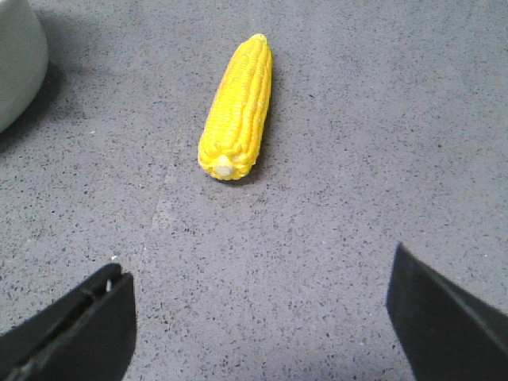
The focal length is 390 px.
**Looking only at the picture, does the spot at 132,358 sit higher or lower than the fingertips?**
lower

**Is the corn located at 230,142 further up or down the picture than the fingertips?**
up

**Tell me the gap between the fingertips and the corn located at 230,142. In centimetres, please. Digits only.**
18.8

